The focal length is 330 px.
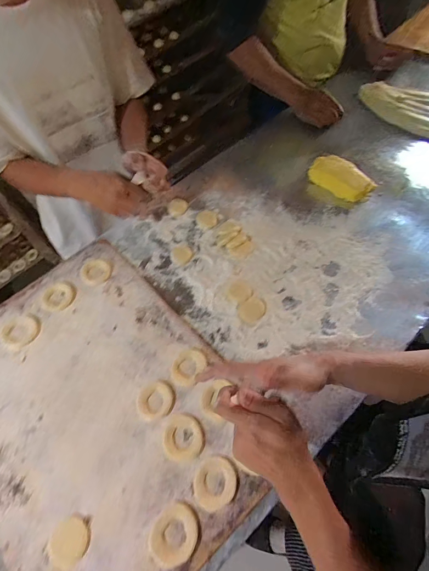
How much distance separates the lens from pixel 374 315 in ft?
2.02

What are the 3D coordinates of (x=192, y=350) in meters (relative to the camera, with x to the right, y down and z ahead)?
(-0.041, 0.120, 0.601)

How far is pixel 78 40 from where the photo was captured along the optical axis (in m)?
0.70

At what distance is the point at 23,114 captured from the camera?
0.69 m

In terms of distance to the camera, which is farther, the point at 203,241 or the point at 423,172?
the point at 423,172

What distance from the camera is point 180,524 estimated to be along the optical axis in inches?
18.58

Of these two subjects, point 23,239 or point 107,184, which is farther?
point 23,239

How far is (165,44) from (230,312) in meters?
1.46

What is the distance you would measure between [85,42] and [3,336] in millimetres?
640

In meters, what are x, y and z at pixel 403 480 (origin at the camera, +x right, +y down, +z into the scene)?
(0.179, 0.185, 0.312)

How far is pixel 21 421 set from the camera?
0.56 metres

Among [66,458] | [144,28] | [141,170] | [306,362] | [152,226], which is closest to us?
[306,362]

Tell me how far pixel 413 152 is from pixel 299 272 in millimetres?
490

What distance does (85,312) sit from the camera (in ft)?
2.18

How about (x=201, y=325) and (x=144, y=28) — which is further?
(x=144, y=28)

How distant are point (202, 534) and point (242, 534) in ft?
0.18

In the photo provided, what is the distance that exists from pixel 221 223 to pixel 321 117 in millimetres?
469

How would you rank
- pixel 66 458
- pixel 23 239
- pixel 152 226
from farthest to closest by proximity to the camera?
pixel 23 239 > pixel 152 226 > pixel 66 458

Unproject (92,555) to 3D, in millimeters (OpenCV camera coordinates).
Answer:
(-170, 378, 459)

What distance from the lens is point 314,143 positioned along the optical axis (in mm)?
918

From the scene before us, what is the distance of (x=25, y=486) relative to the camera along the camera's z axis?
20.26 inches

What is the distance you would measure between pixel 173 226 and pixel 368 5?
0.85 meters

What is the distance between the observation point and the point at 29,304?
2.252 feet
